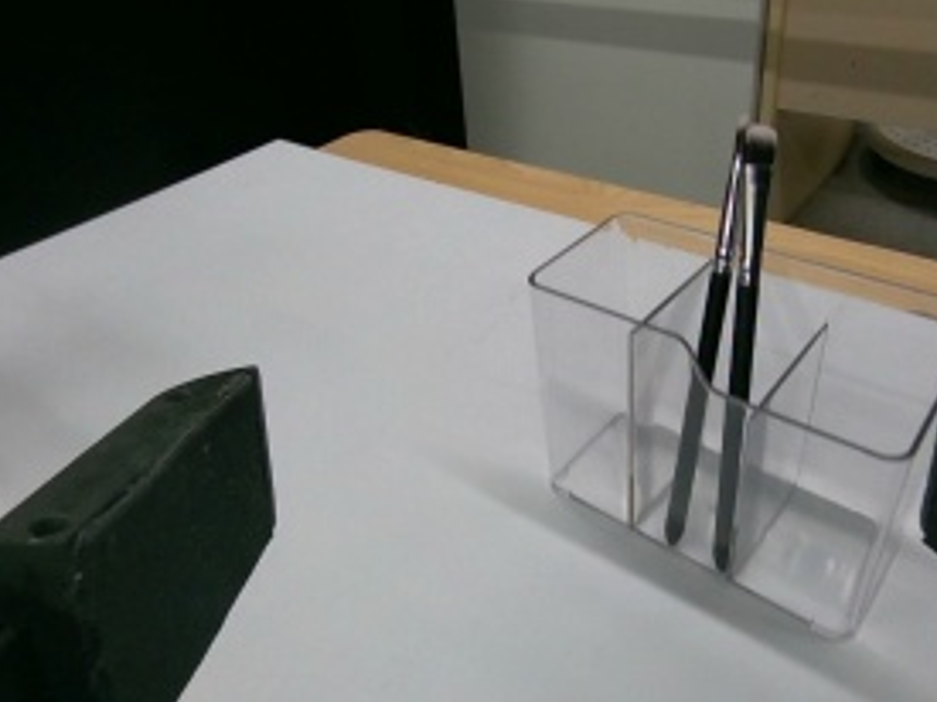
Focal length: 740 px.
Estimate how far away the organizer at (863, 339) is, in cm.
23.1
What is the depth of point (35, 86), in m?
1.110
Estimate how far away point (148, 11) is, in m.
1.223
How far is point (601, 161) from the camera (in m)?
1.719
